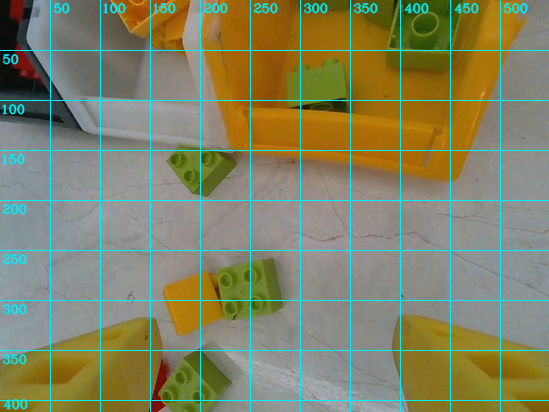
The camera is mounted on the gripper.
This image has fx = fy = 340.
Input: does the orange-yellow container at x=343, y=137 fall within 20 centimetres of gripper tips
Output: Yes
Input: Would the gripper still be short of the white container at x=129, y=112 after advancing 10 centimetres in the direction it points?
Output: Yes
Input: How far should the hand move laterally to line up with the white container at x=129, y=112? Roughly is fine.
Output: Left: 9 centimetres
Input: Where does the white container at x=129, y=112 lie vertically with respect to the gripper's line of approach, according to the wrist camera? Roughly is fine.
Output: Up: 3 centimetres
